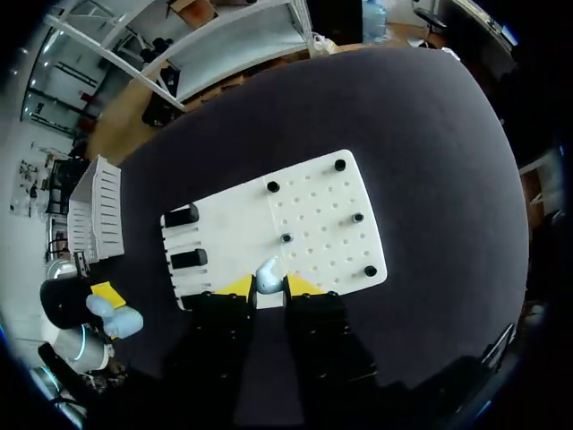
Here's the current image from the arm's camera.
Query: Find the depth of the spot at pixel (130, 97). Round it.
Result: ~1.82 m
Query: The board at (313, 202) and the spot at pixel (301, 77): distance? Round it.
Result: ~0.20 m
Query: From the spot at pixel (162, 241), how far is the spot at pixel (157, 322)? Round it.
Result: ~0.18 m
Query: Estimate the true distance between the spot at pixel (384, 220) and the spot at pixel (276, 316). Round it.
Result: ~0.18 m
Query: Is the spot at pixel (301, 77) farther from the camera than the spot at pixel (384, 220)? Answer yes or no.
Result: Yes
Query: What's the depth of the board at (313, 202) in this frame? Round it.
Result: ~0.21 m
Query: Would you say the spot at pixel (157, 322) or the spot at pixel (149, 95) is farther from the camera?
Result: The spot at pixel (149, 95)
